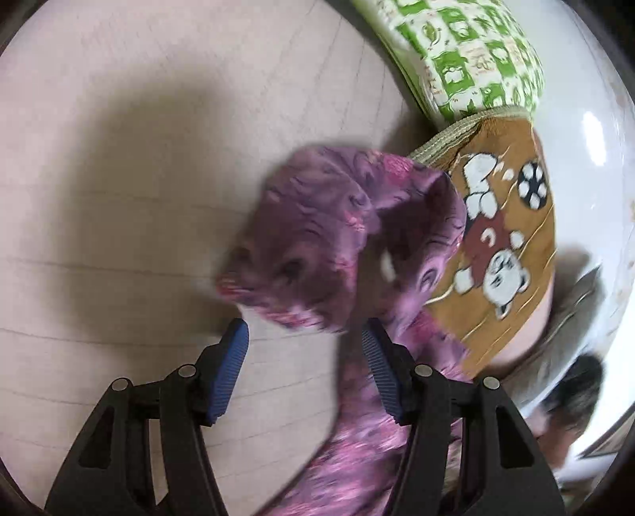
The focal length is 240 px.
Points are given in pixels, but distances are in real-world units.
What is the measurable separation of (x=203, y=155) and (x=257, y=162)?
37 mm

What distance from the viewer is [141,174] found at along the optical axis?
0.344ft

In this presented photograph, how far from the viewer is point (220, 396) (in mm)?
72

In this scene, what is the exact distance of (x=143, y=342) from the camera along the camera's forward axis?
4.16 inches

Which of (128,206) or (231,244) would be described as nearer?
(128,206)

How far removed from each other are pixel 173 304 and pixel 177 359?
33 mm

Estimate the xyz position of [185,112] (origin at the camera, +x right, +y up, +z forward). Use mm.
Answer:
(-77, 91, 117)

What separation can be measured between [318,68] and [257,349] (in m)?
0.246

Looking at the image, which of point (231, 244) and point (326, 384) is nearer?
point (231, 244)

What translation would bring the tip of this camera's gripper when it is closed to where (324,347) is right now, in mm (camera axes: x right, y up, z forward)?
(12, -34, 56)

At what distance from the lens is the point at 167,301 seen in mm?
116

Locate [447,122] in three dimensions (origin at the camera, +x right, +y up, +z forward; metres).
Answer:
(0.147, 0.146, 0.197)

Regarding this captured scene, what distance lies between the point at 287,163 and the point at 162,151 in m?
0.083

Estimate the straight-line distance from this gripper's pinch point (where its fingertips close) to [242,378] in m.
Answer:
0.062

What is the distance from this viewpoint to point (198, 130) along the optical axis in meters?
0.123

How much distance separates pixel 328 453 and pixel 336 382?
3.26 inches

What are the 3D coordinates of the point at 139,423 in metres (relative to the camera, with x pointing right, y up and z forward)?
(-0.057, -0.054, 0.053)

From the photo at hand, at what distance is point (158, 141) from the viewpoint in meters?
0.109

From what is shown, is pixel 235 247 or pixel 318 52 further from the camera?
pixel 318 52

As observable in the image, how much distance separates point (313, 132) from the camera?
175 mm

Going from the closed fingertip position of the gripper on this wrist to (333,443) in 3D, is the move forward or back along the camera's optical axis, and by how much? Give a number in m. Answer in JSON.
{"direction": "forward", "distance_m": 0.059}

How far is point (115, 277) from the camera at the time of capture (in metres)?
0.098

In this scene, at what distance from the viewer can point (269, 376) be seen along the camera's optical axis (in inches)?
6.12

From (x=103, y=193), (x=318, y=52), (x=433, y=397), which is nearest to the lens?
(x=433, y=397)

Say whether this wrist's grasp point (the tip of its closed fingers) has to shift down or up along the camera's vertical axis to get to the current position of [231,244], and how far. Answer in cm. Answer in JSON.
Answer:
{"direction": "up", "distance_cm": 4.4}

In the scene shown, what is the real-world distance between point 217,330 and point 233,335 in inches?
1.51

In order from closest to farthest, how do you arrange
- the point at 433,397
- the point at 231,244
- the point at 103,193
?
the point at 433,397, the point at 103,193, the point at 231,244
